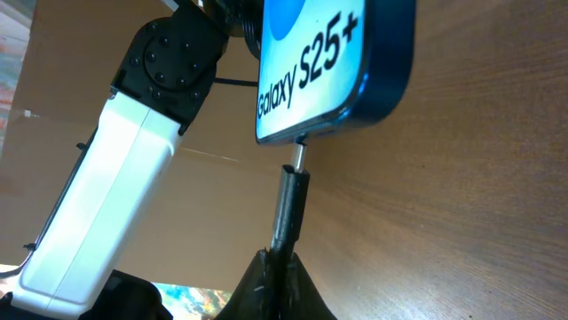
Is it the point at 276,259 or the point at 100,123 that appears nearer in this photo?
the point at 276,259

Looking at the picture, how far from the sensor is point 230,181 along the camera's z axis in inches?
35.29

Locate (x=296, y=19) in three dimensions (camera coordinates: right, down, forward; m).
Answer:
(0.004, -0.034, 0.069)

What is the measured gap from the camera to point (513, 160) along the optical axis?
0.889 ft

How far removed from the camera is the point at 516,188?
26.3 cm

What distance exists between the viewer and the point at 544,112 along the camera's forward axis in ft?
0.84

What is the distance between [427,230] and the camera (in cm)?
35.1

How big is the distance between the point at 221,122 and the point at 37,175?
0.50 metres

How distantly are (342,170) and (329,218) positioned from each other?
10.3cm

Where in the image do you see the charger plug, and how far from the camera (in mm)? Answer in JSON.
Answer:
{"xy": [288, 209], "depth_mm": 91}

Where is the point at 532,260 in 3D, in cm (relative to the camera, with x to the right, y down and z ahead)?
(21.1, 8.5, 23.9)

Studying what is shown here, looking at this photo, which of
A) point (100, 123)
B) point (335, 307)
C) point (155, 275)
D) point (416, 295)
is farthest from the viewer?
point (155, 275)

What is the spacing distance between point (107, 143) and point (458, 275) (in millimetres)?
351

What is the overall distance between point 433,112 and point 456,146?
0.07m

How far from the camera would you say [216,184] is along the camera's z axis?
0.89m

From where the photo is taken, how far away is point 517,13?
0.979 feet

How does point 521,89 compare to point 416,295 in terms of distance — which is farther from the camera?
point 416,295

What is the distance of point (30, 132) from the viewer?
0.74 metres
